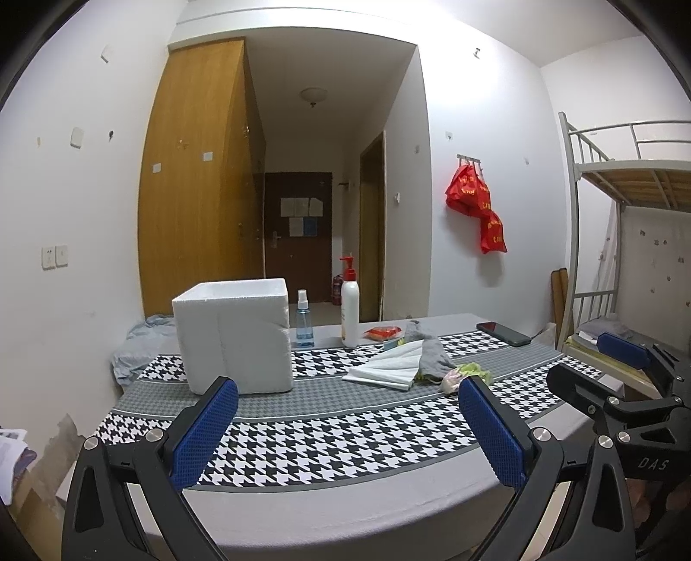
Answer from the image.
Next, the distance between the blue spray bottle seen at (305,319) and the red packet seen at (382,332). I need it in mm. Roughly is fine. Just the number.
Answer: 186
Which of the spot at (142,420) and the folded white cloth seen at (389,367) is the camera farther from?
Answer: folded white cloth seen at (389,367)
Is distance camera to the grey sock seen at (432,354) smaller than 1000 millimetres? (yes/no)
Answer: yes
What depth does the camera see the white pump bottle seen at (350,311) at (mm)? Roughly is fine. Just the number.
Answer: 570
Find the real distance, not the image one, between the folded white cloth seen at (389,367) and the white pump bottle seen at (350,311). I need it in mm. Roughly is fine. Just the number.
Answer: 163
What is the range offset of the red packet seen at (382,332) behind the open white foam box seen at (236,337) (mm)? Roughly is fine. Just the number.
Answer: 264
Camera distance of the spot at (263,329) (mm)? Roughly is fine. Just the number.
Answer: 374
